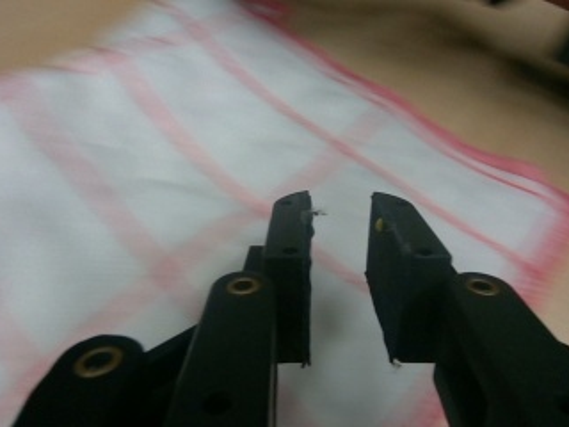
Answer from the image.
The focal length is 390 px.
> What's the camera's distance to the cloth located at 105,177? A rough figure will do. Tell me briefly.
Around 166 mm.
> Depth reading at the point at 354,178? A rough figure will do. Tell me briefly.
Approximately 165 mm.
> Let me know the depth of the point at 432,48. A rough figure will do. Tell me briefly.
Roughly 214 mm.
> Estimate the distance that separates the point at 402,386 and the cloth located at 105,177. A rough figure will do. Tell me briefly.
Looks like 141 mm.
> Going by depth from the camera, is the point at 390,59 the nearer one relative to the point at 402,386? Reply YES or NO.
NO.
